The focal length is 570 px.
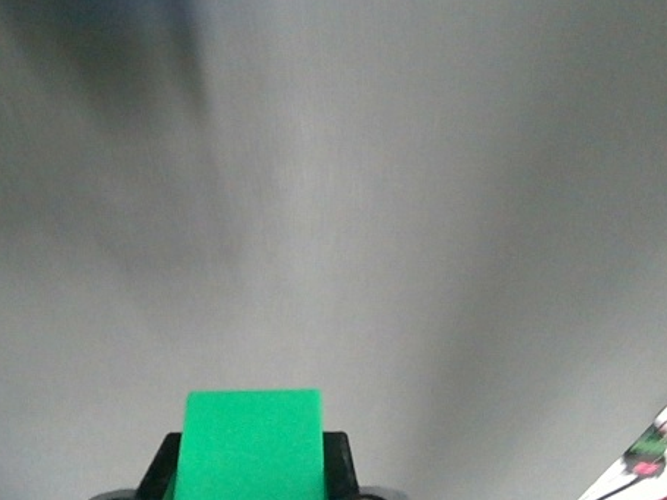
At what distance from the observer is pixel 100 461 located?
33.4cm

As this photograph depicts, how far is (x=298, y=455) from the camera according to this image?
0.133 metres

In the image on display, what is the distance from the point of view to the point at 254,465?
0.427 ft

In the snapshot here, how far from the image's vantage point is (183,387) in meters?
0.298

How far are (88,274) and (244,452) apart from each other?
0.130 meters

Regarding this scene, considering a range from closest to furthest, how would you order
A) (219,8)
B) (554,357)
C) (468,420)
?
1. (219,8)
2. (554,357)
3. (468,420)

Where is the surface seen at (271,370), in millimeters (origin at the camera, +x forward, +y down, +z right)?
(302, 65, -33)

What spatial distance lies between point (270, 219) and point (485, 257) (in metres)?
0.108

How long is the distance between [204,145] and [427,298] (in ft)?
0.461

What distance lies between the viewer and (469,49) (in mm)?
194

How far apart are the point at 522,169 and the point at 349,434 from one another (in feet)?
0.711

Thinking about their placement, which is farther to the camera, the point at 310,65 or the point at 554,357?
the point at 554,357

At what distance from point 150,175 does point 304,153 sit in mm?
56

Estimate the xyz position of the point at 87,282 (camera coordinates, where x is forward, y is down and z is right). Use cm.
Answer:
(23.0, 1.3, -10.3)

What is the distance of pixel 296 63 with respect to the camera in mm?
183

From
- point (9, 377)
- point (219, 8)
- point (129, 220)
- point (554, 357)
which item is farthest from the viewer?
point (554, 357)

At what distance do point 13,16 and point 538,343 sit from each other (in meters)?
0.303

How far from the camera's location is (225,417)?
140 millimetres

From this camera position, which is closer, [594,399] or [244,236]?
[244,236]

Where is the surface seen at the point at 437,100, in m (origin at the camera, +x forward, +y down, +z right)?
(0.205, -0.052, 0.036)

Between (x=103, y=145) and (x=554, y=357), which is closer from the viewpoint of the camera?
(x=103, y=145)

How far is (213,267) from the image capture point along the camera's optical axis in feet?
0.784

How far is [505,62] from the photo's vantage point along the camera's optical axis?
7.88 inches
